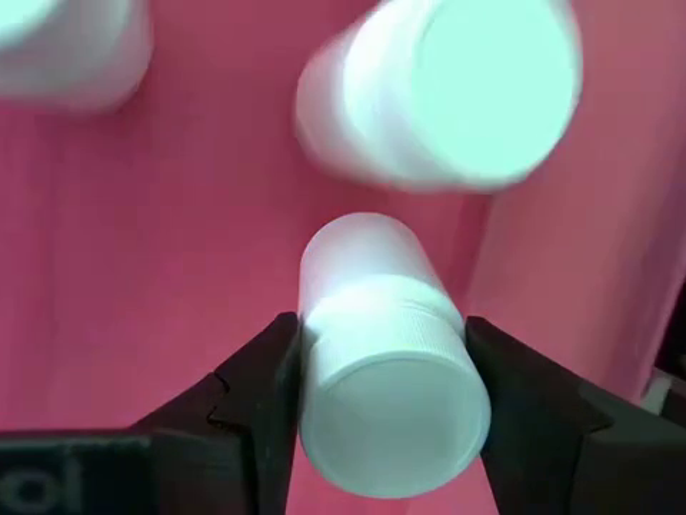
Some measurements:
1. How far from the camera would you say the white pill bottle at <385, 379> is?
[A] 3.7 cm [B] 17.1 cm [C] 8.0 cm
C
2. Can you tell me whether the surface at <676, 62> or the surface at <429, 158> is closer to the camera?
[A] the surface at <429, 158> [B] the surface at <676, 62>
A
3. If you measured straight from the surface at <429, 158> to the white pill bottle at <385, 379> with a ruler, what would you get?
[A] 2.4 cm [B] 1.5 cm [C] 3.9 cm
C
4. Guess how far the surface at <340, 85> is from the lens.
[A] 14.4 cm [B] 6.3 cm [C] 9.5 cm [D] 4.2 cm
C
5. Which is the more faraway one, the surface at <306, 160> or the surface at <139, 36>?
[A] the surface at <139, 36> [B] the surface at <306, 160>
B
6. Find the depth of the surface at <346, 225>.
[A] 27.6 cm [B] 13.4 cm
B
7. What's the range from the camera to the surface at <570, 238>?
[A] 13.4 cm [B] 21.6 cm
A
